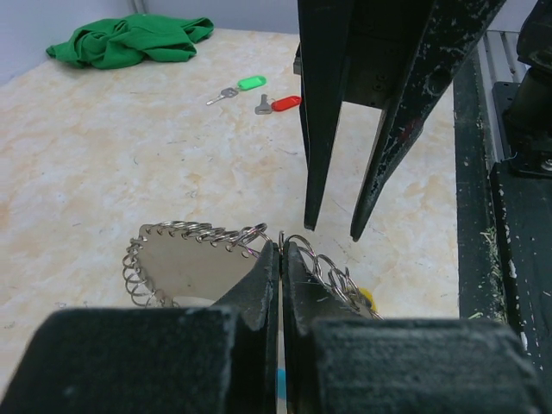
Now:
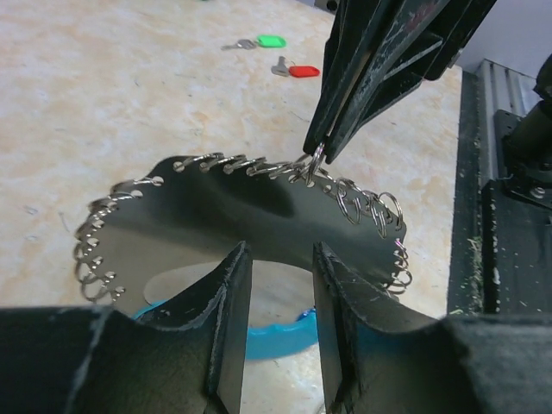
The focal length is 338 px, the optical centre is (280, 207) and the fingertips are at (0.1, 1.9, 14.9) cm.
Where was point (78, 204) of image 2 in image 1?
[98, 290]
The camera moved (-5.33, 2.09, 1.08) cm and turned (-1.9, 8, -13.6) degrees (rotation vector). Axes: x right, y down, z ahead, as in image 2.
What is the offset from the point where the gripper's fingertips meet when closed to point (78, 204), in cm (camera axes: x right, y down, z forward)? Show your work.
Match in image 1: (98, 290)
Lens distortion: small
With the camera's turn undone = (98, 290) rotated by (1.9, -8, 13.6) degrees = (18, 231)
Shift in x = 18 - 78 = -60 px
Pixels from centre = 18 - 280 = -262 px
Depth = (focal length * move right - pixels from centre * move ahead) / shift = (338 * (-5.33) - (-262) * 1.08) / (-60) = (-1801.54 - (-282.96)) / (-60) = -1518.58 / (-60) = 25.3 cm
Right of the camera = (x - centre x) * depth / focal length = (78 - 280) * 25.3 / 338 = -15.1 cm
Down from the camera = (y - centre y) * depth / focal length = (204 - 207) * 25.3 / 338 = -0.2 cm
From the fingertips = (right, down, depth) - fingertips = (-15.1, -0.2, 25.3) - (0.1, 1.9, 14.9) = (-15.2, -2.1, 10.4) cm
Is that point where the fingertips would close? no
